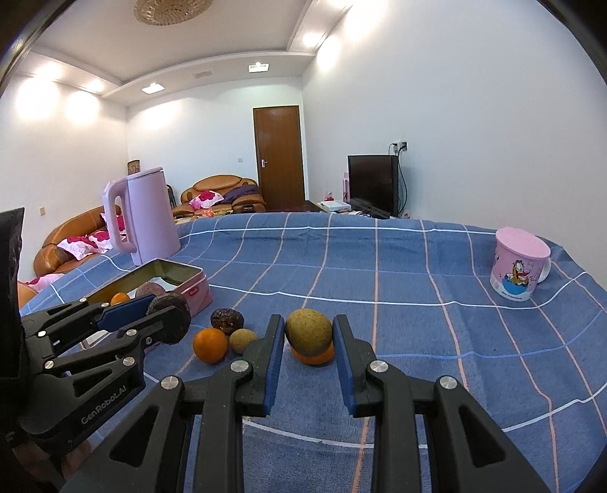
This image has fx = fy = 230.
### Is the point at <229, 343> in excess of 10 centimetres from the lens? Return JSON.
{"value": true}

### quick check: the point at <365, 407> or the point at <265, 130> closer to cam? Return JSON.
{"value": "point at <365, 407>"}

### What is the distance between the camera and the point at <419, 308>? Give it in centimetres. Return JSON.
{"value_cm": 26.2}

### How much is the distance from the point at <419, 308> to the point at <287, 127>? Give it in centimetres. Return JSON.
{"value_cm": 451.5}

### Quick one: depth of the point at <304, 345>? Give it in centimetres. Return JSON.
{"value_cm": 11.3}

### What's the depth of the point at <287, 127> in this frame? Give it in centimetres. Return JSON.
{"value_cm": 391.8}

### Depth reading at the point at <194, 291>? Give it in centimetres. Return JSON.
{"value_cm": 27.8}

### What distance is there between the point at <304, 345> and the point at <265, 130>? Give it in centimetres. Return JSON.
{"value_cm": 454.7}

